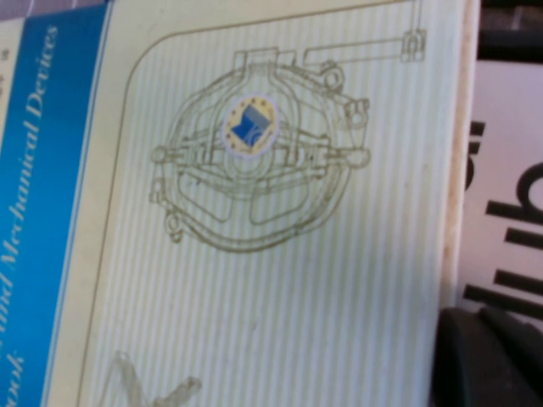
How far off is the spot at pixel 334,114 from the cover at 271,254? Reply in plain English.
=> 3.7 cm or so.
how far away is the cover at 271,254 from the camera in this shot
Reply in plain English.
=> I'd say 12.5 cm.
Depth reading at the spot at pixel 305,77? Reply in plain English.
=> It's 12.7 cm away.
